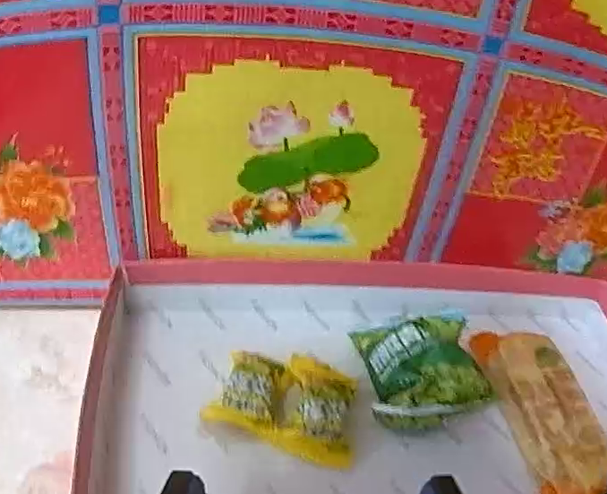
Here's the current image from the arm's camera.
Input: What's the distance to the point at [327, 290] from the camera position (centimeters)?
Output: 28.0cm
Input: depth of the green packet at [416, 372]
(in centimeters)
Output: 23.1cm
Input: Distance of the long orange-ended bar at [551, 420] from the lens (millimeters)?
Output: 225mm
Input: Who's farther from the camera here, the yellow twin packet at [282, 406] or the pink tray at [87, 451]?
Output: the yellow twin packet
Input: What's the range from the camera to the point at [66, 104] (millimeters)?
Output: 203mm
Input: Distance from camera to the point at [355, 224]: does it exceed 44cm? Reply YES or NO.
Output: NO
